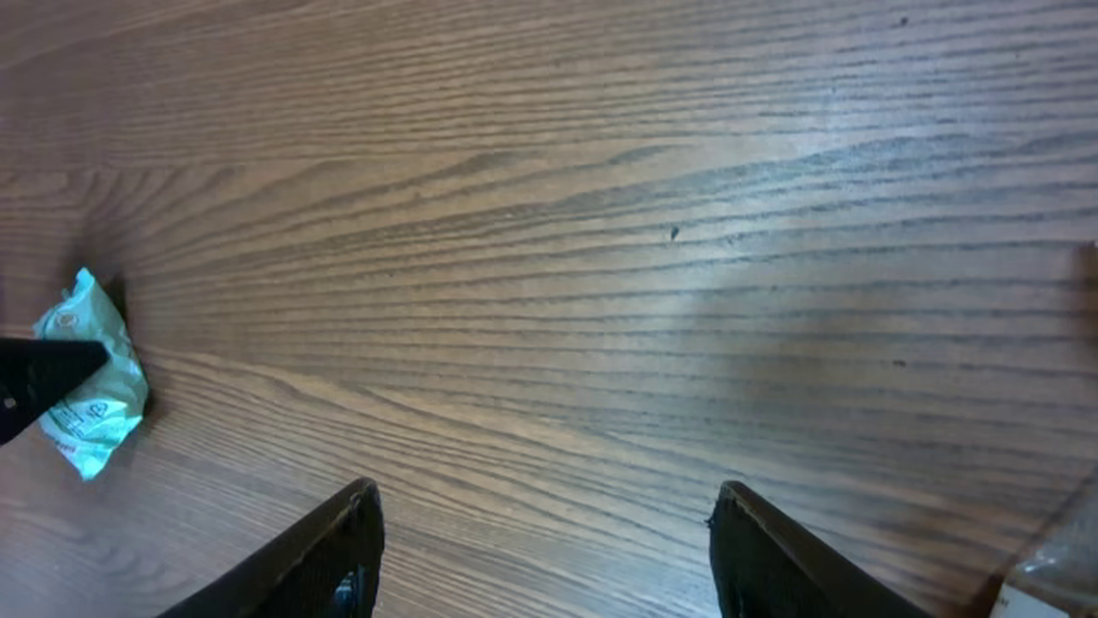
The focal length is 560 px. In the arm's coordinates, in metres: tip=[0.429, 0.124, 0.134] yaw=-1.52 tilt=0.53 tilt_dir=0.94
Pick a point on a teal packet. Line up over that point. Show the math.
Teal packet: at (90, 421)
Spot straight below the gripper: (691, 361)
Gap right in the image ~ -0.379 m
Gap up in the image ~ -0.070 m
Image right, in the arm's axes = (cos(yaw), sin(yaw)) = (cos(-1.52), sin(-1.52)) = (0.051, -0.999)
Image up, in the arm's axes = (-sin(yaw), cos(yaw)) = (0.999, 0.051)
Move = gap right * image right + gap up * image up = -0.379 * (0.051, -0.999) + (-0.070) * (0.999, 0.051) = (-0.089, 0.375) m
New position = tip + move = (0.429, 0.124) + (-0.089, 0.375) = (0.340, 0.499) m
Length of the move = sqrt((-0.089)**2 + 0.375**2) = 0.385 m
Lined up already (within 0.02 m)? 0.385 >= 0.02, so no
